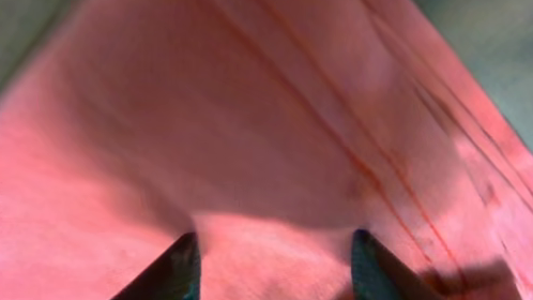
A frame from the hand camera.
To line the gripper up with the cloth located at <246, 105>, it should move one centimetre left and four centimetres up.
The photo places the cloth located at <246, 105> at a depth of eight centimetres.
